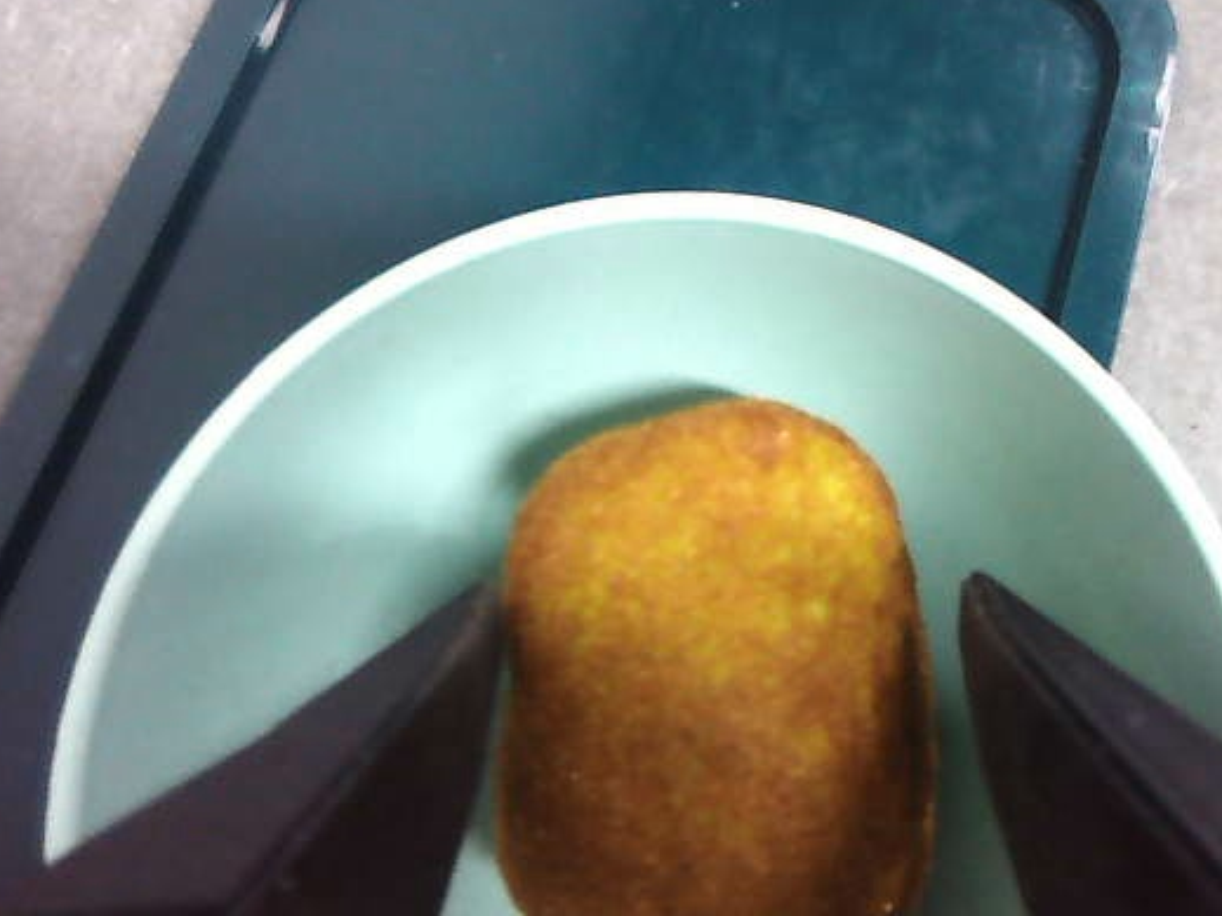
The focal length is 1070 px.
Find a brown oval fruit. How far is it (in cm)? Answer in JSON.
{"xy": [719, 684], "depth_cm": 11.7}
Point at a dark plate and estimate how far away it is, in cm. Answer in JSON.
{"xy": [669, 45], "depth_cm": 19.5}
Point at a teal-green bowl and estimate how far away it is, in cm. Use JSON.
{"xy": [340, 467], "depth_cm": 12.7}
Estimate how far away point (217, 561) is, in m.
0.115
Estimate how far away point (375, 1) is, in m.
0.195
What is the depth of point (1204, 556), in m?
0.111
